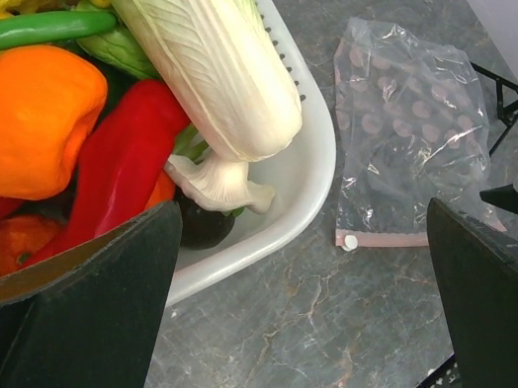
[request] The glossy red pepper seen at column 127, row 147 would vanish from the frame earliest under a pan in which direction, right or left?
[reply] Right
[request] To push the glossy red pepper seen at column 127, row 147 off the farther of the photo's left and right edges, which side of it do I poke, left or right?
[reply] Left
